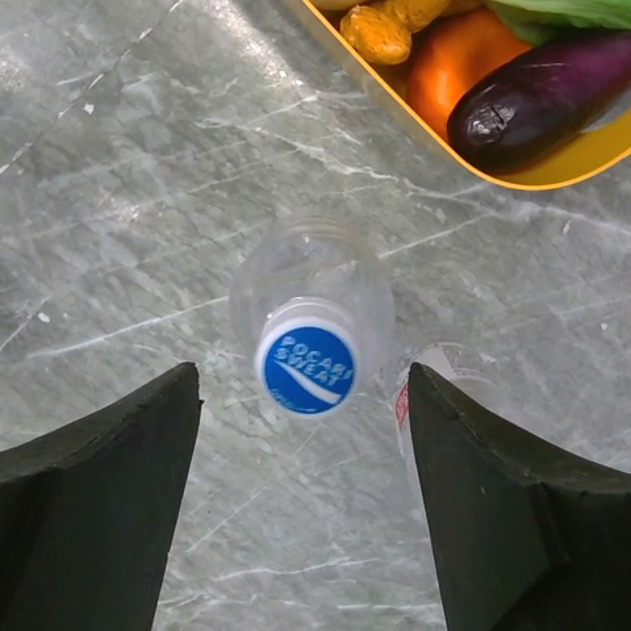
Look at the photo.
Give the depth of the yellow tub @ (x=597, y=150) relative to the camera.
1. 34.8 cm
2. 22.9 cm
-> 2
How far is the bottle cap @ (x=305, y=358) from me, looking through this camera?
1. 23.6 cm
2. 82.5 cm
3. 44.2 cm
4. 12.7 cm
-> 4
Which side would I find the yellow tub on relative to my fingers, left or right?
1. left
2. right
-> 2
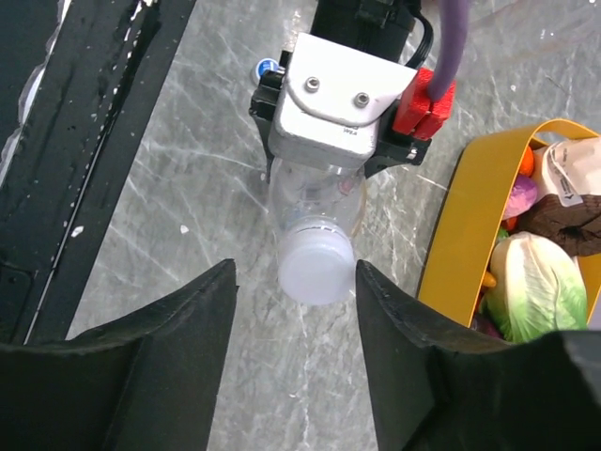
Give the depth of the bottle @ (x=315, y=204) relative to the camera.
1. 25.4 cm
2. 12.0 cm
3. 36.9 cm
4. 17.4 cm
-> 4
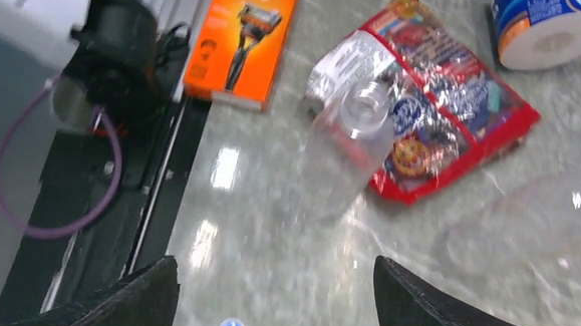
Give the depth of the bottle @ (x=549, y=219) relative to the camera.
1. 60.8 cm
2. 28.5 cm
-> 2
